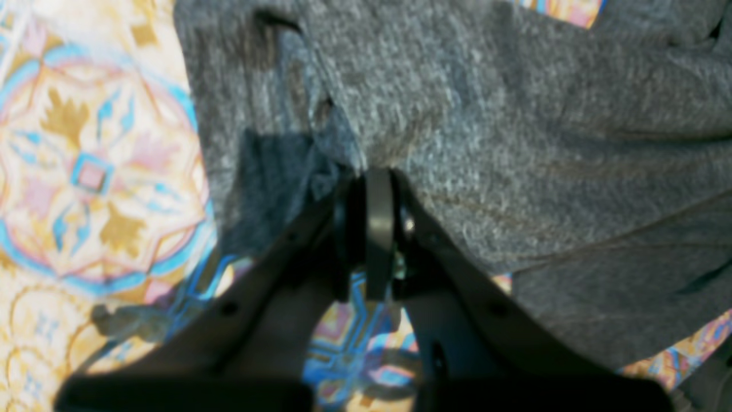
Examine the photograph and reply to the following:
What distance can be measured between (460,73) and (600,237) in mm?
128

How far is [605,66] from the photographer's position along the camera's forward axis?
165 millimetres

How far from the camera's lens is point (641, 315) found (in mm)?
193

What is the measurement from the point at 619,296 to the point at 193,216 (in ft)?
0.789

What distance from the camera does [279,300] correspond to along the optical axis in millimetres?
70

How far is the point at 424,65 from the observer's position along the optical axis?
13.2 centimetres

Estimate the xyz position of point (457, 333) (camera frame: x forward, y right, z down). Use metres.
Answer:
(0.068, 0.019, 0.027)

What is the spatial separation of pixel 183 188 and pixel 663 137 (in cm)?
27.0

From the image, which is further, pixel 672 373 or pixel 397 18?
pixel 672 373

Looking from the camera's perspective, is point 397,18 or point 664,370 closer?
point 397,18

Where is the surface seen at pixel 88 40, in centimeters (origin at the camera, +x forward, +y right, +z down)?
(11.5, -10.7, -6.4)

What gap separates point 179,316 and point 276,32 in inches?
5.10

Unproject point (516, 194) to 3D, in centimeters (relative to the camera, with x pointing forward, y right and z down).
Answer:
(15.0, 7.0, -0.7)

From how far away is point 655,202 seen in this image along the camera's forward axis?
191 mm

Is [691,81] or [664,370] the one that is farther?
[664,370]

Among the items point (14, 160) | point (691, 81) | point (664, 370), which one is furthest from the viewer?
point (664, 370)

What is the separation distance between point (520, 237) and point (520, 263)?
1.6 cm

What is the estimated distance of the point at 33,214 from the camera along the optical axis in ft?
0.395

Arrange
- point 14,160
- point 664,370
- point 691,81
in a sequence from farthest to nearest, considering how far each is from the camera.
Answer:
point 664,370, point 691,81, point 14,160

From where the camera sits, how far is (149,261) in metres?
0.134

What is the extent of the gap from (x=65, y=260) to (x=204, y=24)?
0.111 m

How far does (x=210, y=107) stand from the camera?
0.402 feet

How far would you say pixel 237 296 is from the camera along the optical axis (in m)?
0.067
